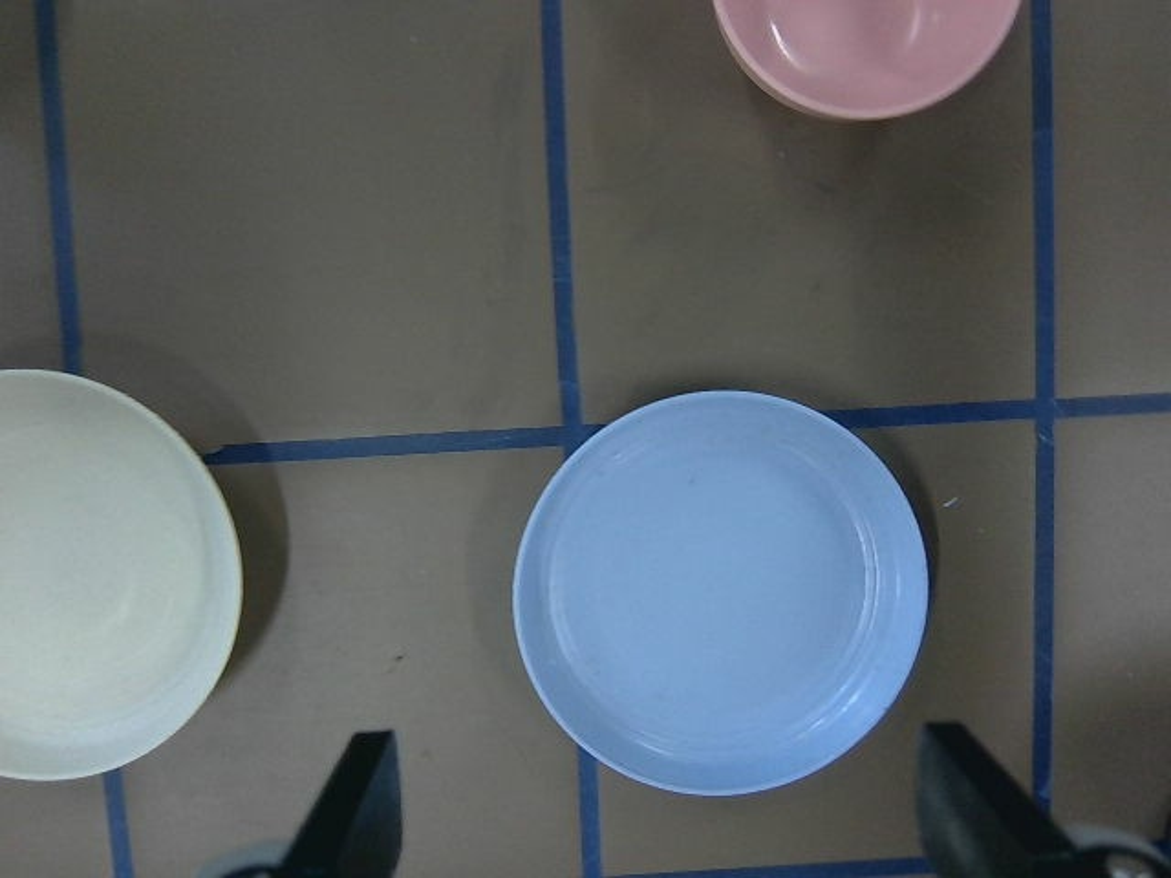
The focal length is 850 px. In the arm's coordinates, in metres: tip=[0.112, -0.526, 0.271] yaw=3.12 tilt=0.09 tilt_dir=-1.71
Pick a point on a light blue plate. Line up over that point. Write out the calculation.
Light blue plate: at (718, 589)
Where the gripper would land: (610, 542)
Error right in the image ≈ 0.055 m
Error up in the image ≈ -0.027 m
Image right, in the arm's axes = (cos(yaw), sin(yaw)) = (cos(3.12), sin(3.12)) = (-1.000, 0.022)
Image up, in the arm's axes = (-sin(yaw), cos(yaw)) = (-0.022, -1.000)
Move = error right · image right + error up · image up = 0.055 · (-1.000, 0.022) + (-0.027) · (-0.022, -1.000) = (-0.054, 0.028) m
New position = tip + move = (0.112, -0.526) + (-0.054, 0.028) = (0.058, -0.498) m
Length of the move = √((-0.054)² + 0.028²) = 0.061 m
Lined up before moving (within 0.02 m)? 0.061 ≥ 0.02, so no
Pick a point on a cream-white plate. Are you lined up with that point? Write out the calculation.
Cream-white plate: at (101, 578)
Where the gripper would land: (610, 542)
Error right in the image ≈ -0.255 m
Error up in the image ≈ -0.012 m
Image right, in the arm's axes = (cos(yaw), sin(yaw)) = (cos(3.12), sin(3.12)) = (-1.000, 0.022)
Image up, in the arm's axes = (-sin(yaw), cos(yaw)) = (-0.022, -1.000)
Move = error right · image right + error up · image up = -0.255 · (-1.000, 0.022) + (-0.012) · (-0.022, -1.000) = (0.255, 0.006) m
New position = tip + move = (0.112, -0.526) + (0.255, 0.006) = (0.367, -0.520) m
Length of the move = √(0.255² + 0.006²) = 0.255 m
Lined up (within 0.02 m)? 0.255 ≥ 0.02, so no
